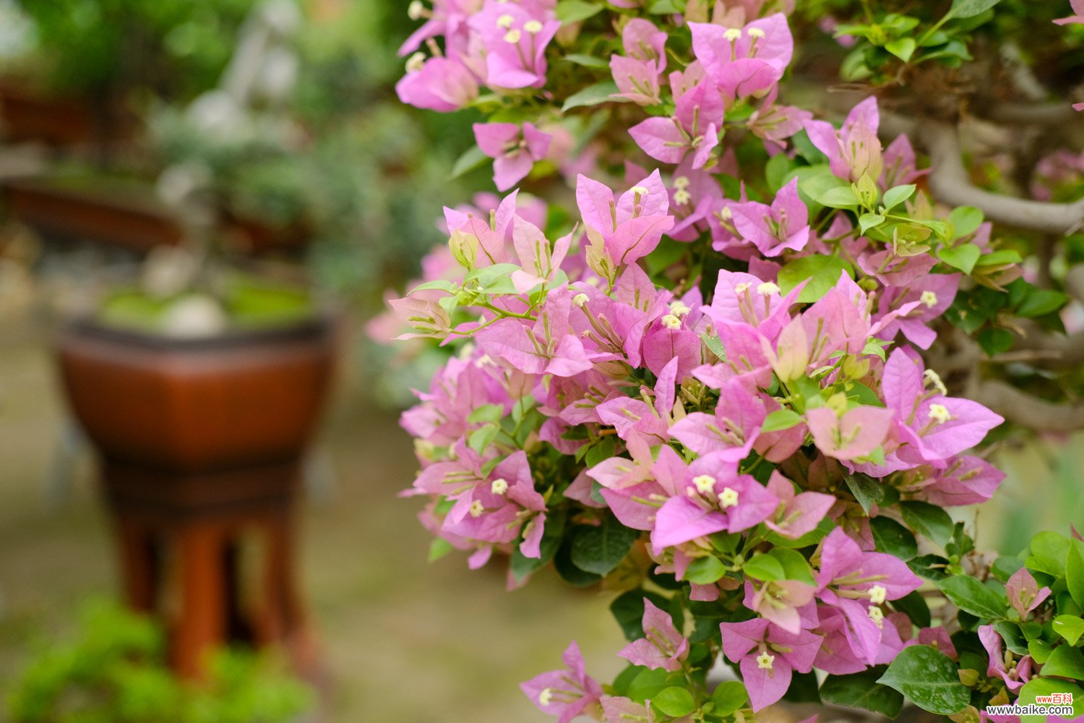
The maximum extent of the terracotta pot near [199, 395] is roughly 0.37 meters.
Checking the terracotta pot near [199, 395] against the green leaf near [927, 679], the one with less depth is the green leaf.
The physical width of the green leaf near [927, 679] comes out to 0.04 meters.
